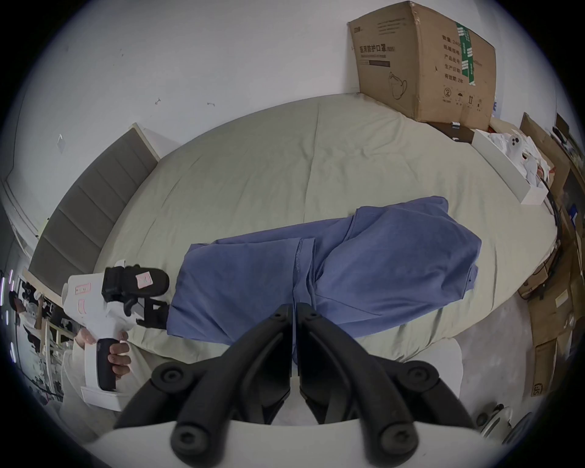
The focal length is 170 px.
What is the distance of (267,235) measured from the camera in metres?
0.272

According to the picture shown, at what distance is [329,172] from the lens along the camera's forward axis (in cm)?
33.7

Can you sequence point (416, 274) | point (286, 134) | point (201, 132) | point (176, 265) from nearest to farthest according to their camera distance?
point (416, 274) → point (176, 265) → point (286, 134) → point (201, 132)

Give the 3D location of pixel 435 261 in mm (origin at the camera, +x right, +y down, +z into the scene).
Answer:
(180, 35, 168)

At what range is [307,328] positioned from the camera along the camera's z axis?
7.7cm

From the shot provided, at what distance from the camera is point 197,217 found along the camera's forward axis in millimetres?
361

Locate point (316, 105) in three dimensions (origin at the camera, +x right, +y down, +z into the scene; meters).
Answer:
(0.116, -0.623, 0.683)

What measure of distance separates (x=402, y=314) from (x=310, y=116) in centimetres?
69.8

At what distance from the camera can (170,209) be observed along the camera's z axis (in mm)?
427

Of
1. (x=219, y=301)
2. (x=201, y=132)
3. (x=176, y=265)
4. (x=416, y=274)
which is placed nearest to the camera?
(x=416, y=274)

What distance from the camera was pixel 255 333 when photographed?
0.235 ft

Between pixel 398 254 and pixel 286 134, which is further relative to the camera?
pixel 286 134

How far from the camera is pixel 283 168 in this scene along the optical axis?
1.264 ft

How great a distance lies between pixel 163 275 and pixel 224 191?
27.9 centimetres

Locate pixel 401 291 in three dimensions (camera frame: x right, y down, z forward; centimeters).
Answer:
(12.6, 6.6, 16.8)

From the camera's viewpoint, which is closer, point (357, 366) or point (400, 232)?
point (357, 366)

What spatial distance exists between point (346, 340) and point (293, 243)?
0.155m

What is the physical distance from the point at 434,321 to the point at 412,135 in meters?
0.496

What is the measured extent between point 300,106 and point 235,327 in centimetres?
92.5

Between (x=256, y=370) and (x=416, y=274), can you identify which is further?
(x=416, y=274)

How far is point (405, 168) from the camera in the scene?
0.989 feet

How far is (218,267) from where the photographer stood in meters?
0.219

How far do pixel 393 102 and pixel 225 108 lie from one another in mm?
939
